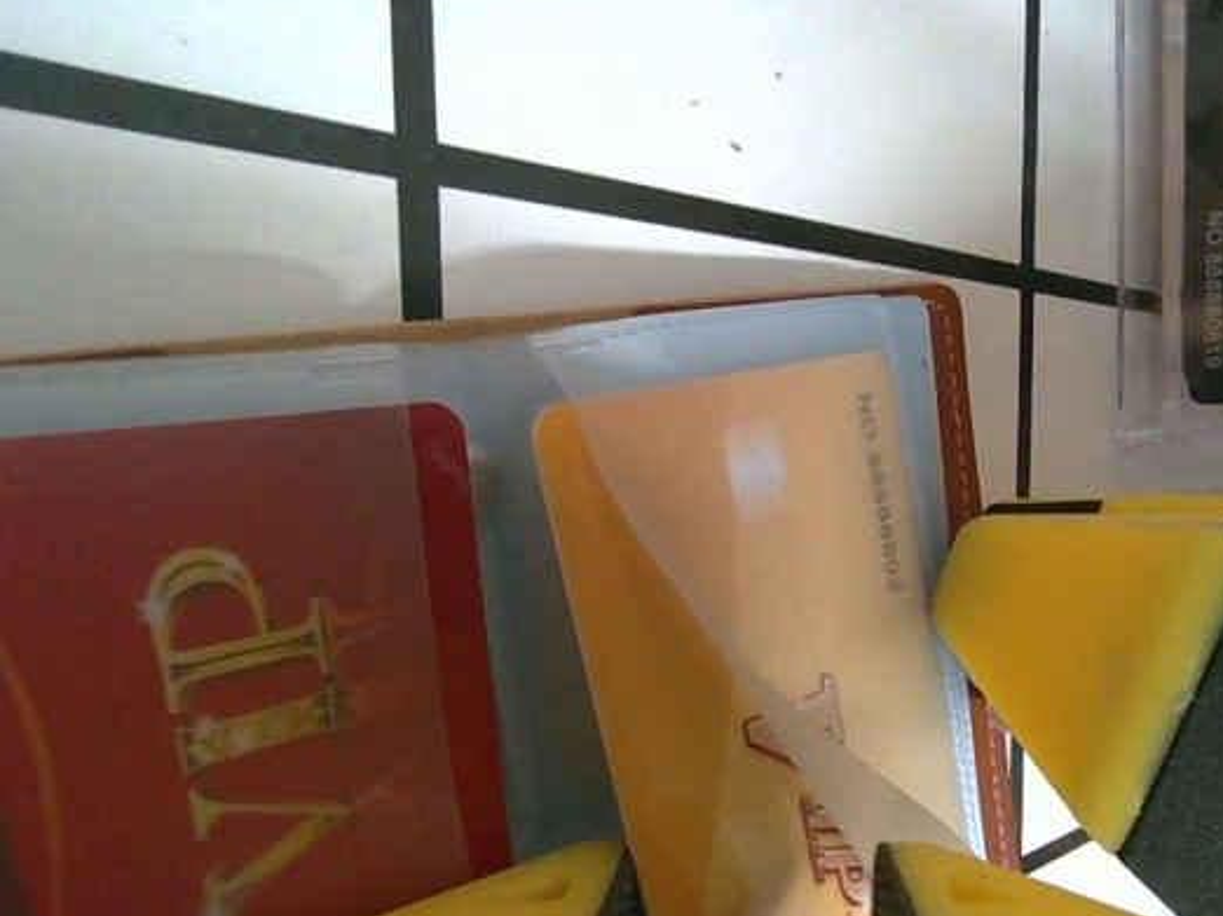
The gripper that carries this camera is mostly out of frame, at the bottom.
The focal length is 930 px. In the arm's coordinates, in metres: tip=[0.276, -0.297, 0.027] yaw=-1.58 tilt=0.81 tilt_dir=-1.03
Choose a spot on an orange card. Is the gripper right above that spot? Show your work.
Orange card: pixel (750, 589)
Going straight down, the gripper lands at: (759, 884)
Gap right in the picture ≈ 0.003 m
Gap up in the picture ≈ 0.029 m
Picture right, in the arm's axes = (cos(yaw), sin(yaw)) = (cos(-1.58), sin(-1.58)) = (-0.009, -1.000)
Picture up, in the arm's axes = (-sin(yaw), cos(yaw)) = (1.000, -0.009)
Move = gap right × picture right + gap up × picture up = 0.003 × (-0.009, -1.000) + 0.029 × (1.000, -0.009) = (0.029, -0.003) m
Target = tip + move = (0.276, -0.297) + (0.029, -0.003) = (0.305, -0.300) m
Length of the move = √(0.029² + (-0.003)²) = 0.029 m
Lined up (within 0.02 m)? 0.029 ≥ 0.02, so no
